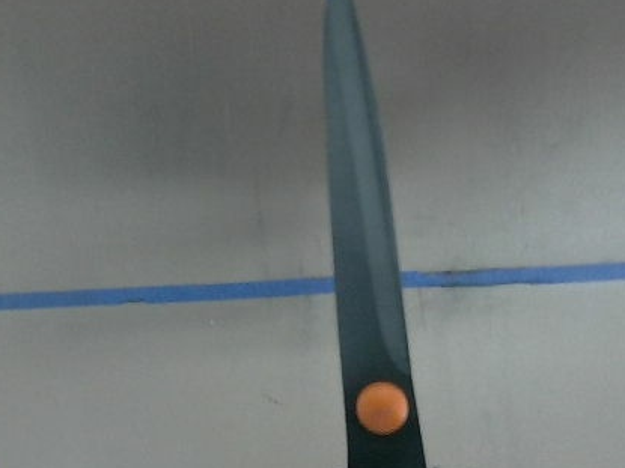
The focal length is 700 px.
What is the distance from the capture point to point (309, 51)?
1.239ft

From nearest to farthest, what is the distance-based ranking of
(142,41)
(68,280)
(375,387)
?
(375,387)
(142,41)
(68,280)

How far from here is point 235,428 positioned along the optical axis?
0.42 metres

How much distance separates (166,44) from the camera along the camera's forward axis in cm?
38.0

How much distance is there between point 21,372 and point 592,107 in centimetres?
36.1

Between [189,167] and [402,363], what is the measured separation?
0.27 metres

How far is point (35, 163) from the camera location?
0.40 m

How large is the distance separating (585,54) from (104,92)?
0.26 meters

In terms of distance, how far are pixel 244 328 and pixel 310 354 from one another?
1.64 inches

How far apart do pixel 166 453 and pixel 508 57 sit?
304 mm

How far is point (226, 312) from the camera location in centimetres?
40.6

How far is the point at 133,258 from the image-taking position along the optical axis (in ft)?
1.32

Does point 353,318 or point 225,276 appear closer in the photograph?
point 353,318

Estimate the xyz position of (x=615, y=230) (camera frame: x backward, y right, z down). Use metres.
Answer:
(-0.388, 0.170, -0.002)

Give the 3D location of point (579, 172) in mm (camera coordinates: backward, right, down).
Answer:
(-383, 147, -34)

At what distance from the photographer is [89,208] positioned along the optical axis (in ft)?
1.31

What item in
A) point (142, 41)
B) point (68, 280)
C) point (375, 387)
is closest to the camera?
point (375, 387)

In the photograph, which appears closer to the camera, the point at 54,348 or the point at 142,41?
the point at 142,41

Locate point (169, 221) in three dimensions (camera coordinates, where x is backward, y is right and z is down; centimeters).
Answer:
(-39.8, -8.1, -0.7)

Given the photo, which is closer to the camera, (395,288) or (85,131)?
(395,288)

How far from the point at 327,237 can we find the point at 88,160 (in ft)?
0.46

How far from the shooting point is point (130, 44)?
0.38 meters

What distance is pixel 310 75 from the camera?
1.246 feet
